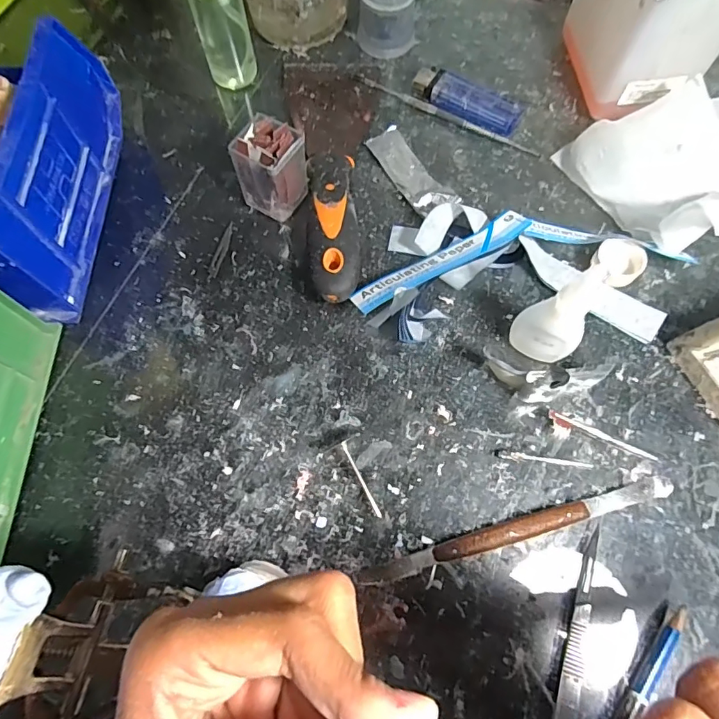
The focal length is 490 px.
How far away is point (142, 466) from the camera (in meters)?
0.274

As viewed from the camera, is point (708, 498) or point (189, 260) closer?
point (708, 498)

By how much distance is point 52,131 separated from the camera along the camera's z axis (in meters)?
0.280

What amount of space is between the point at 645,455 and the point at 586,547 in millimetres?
63

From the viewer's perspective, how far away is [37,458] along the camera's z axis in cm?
27.6

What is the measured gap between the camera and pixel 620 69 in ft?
1.026

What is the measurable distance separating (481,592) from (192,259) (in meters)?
0.262

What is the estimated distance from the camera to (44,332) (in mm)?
295

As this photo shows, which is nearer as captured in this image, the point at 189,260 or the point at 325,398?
the point at 325,398

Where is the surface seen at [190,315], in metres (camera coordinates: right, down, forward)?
(-0.106, -0.027, 0.306)

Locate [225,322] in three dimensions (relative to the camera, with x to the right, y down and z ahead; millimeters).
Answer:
(-83, -23, 303)

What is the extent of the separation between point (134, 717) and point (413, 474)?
0.569 feet

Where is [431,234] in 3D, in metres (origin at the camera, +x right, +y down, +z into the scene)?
(0.046, -0.080, 0.310)

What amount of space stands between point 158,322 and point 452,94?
0.260 m

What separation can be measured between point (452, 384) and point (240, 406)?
0.412 ft

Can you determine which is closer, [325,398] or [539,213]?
[325,398]

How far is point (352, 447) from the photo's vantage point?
27.5cm

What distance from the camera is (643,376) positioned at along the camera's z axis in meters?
0.289

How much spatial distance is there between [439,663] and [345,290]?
0.202m

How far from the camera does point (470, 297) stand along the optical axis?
0.308 m

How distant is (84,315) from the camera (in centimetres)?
30.3
